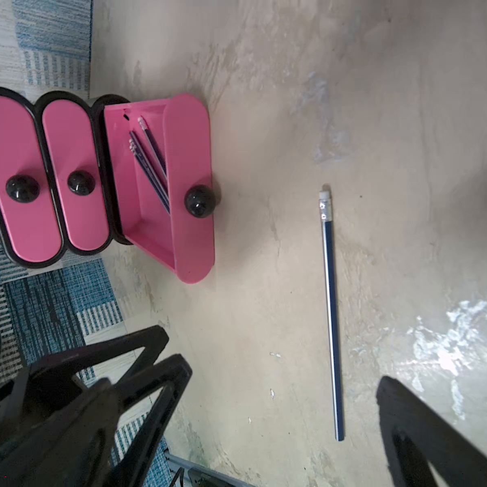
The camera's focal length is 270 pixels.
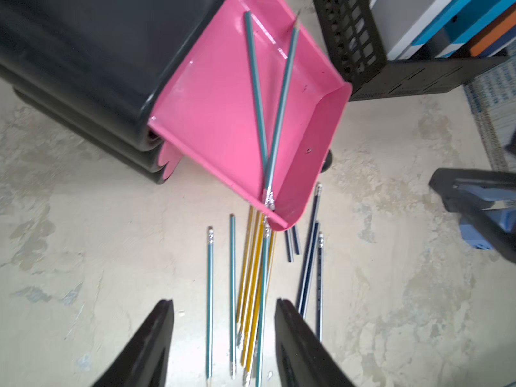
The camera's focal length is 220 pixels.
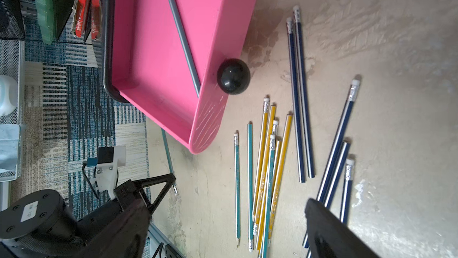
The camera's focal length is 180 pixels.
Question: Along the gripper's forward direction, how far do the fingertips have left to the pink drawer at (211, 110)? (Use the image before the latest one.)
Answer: 13.9 cm.

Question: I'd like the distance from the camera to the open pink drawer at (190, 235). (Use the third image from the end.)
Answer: 28.3 cm.

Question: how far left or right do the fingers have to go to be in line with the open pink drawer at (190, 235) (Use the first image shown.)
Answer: 5.9 cm to the left.

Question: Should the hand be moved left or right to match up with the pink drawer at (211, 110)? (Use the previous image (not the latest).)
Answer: Left.

